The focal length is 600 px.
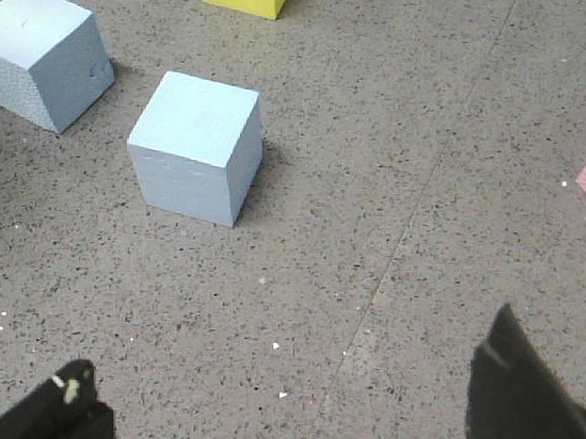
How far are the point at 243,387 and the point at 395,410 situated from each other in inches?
3.15

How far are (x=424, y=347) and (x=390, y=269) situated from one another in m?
0.05

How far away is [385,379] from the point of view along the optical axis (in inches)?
12.69

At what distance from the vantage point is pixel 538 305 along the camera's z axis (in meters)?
0.35

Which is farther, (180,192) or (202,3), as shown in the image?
(202,3)

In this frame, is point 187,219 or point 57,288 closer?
point 57,288

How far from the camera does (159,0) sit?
487mm

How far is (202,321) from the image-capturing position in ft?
1.11

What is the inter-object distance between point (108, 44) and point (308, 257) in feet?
0.77

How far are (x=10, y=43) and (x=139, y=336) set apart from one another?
198 millimetres

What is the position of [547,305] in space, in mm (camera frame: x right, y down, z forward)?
(143, 49, 349)

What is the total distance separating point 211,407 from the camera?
311 millimetres

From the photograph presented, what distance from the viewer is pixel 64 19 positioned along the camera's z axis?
38.5 cm

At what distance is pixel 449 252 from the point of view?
1.200 feet

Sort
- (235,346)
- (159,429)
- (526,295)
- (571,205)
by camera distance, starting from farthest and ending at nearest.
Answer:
(571,205) → (526,295) → (235,346) → (159,429)

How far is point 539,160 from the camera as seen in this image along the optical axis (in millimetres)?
407

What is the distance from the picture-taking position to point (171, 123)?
1.103 feet

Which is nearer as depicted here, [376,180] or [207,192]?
[207,192]

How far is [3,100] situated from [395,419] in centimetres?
32.7

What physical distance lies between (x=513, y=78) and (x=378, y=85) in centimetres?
9.8

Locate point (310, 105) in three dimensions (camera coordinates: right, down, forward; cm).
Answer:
(1.2, -8.0, 42.9)

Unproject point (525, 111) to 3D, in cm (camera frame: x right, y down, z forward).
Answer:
(16.0, -7.5, 43.0)

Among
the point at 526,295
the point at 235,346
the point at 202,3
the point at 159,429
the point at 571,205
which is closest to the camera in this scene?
the point at 159,429
